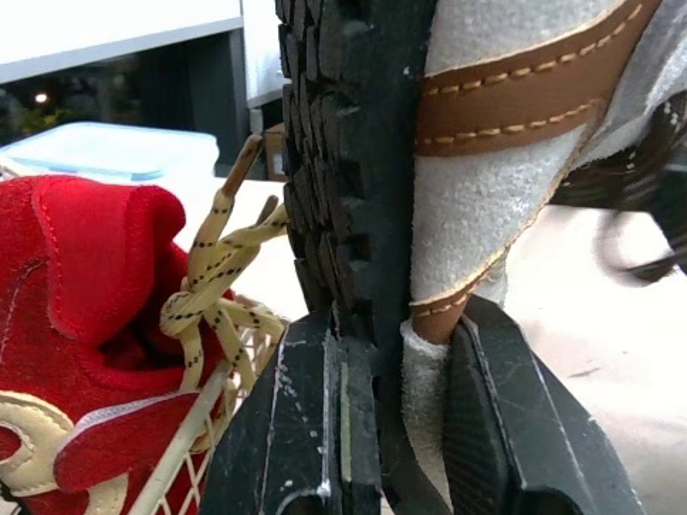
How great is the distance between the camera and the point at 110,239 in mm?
121

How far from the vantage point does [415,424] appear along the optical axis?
0.086m

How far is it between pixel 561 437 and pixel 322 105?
0.168 feet

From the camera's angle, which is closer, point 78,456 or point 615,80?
point 615,80

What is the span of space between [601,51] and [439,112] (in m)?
0.018

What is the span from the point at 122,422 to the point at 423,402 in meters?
0.084

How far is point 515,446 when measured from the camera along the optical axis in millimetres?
60

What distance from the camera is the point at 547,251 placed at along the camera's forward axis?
0.520 m

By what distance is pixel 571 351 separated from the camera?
0.402 m

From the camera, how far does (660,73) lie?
0.067 metres

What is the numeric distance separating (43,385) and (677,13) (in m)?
0.134

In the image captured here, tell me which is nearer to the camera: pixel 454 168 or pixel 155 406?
pixel 454 168

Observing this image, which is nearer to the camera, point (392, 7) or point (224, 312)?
point (392, 7)

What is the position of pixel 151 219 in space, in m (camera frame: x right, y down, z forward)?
(-0.045, -0.009, 0.131)

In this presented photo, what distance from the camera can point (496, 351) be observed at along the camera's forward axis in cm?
7.3

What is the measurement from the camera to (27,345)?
122 mm

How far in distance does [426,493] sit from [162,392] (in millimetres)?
75

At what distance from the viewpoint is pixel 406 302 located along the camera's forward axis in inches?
3.10

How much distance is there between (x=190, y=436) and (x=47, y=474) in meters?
0.034

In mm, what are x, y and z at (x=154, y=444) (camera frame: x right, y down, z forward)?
(-48, 47, 140)

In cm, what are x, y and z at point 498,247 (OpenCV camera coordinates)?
(2.0, -0.1, 7.1)
